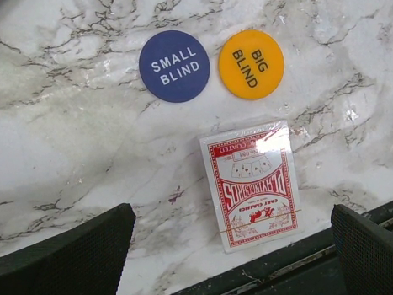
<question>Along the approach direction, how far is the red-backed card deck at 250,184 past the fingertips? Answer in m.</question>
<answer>Around 0.07 m</answer>
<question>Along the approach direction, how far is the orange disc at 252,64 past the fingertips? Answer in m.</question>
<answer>Around 0.13 m</answer>
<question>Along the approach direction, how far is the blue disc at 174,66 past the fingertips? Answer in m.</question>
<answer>Around 0.12 m</answer>
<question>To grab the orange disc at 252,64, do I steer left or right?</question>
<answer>Right</answer>
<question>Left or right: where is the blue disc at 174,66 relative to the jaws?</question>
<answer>Left</answer>
